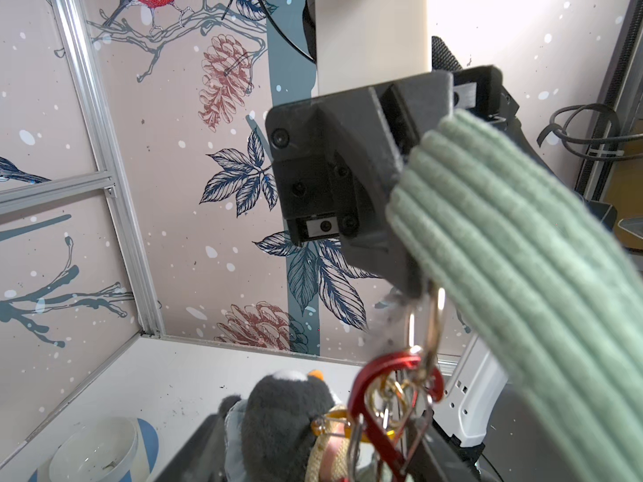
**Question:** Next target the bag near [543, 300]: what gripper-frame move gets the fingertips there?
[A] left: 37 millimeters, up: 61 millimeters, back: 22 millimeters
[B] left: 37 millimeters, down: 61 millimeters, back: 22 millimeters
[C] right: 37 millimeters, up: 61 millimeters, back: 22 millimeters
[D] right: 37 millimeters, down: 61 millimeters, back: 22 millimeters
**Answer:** [C]

